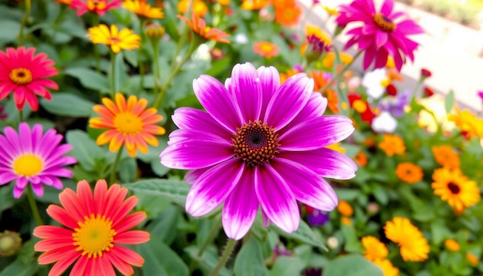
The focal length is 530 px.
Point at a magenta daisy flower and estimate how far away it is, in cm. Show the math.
Pixel: (258, 148)
Edges: (169, 143), (352, 162)
Span in pixels = sqrt((352 - 169)^2 + (162 - 143)^2) = 184 px
Actual span ≈ 8.1 cm
Distance from the camera = focal length * actual span / span in pixels = 530 * 8.1 / 184 = 23.3 cm
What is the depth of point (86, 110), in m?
0.371
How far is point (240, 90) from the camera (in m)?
0.240
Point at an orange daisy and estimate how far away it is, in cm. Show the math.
Pixel: (127, 124)
Edges: (91, 119), (163, 133)
Span in pixels = sqrt((163 - 91)^2 + (133 - 119)^2) = 73 px
Actual span ≈ 4.1 cm
Distance from the camera = focal length * actual span / span in pixels = 530 * 4.1 / 73 = 29.8 cm
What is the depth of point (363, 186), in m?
0.463
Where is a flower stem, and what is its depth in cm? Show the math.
Pixel: (175, 73)
Edges: (153, 106), (197, 40)
Span in pixels = sqrt((197 - 153)^2 + (106 - 40)^2) = 79 px
Actual span ≈ 5.2 cm
Distance from the camera = focal length * actual span / span in pixels = 530 * 5.2 / 79 = 34.9 cm
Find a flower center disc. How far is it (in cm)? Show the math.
Pixel: (255, 143)
Edges: (231, 144), (278, 143)
Span in pixels = sqrt((278 - 231)^2 + (144 - 143)^2) = 47 px
Actual span ≈ 2.1 cm
Distance from the camera = focal length * actual span / span in pixels = 530 * 2.1 / 47 = 23.7 cm
